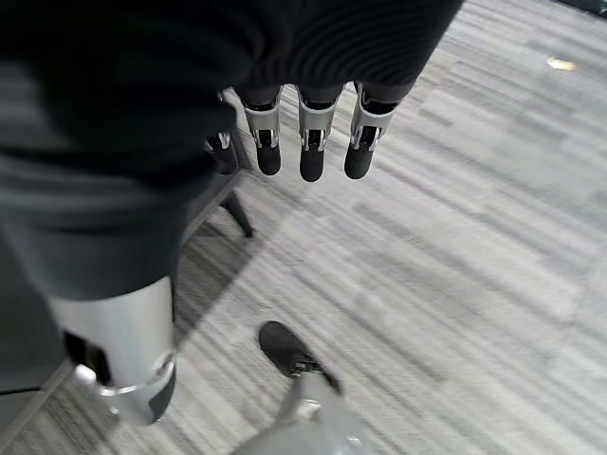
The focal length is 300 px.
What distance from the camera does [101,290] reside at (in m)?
0.069

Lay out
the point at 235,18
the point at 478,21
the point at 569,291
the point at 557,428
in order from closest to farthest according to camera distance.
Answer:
the point at 235,18 → the point at 557,428 → the point at 569,291 → the point at 478,21

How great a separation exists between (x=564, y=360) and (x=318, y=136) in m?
0.639

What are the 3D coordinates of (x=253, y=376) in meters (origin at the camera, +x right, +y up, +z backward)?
(-0.065, -0.245, -0.540)

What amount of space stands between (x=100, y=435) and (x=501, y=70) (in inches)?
47.70

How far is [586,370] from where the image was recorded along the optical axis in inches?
19.91

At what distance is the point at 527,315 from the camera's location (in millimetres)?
547

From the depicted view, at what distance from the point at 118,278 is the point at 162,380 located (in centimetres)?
4.7

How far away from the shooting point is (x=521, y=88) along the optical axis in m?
0.746

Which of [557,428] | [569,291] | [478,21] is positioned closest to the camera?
[557,428]

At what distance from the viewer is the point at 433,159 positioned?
0.687m

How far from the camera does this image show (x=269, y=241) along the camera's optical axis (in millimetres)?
639

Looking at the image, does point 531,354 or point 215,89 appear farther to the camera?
point 531,354

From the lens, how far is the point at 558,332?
0.532 metres

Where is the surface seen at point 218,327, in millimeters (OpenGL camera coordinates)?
(-138, -166, -577)

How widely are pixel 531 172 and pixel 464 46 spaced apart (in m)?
0.417

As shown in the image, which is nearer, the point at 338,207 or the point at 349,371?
the point at 349,371

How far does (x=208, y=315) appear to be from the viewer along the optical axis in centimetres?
58.8

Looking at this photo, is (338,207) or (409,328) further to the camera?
(338,207)

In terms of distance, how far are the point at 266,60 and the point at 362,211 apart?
610mm

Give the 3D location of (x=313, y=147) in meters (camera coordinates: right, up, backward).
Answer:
(0.013, 0.054, -0.168)

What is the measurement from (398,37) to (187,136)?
1.95 inches

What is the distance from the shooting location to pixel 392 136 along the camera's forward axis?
0.719 m
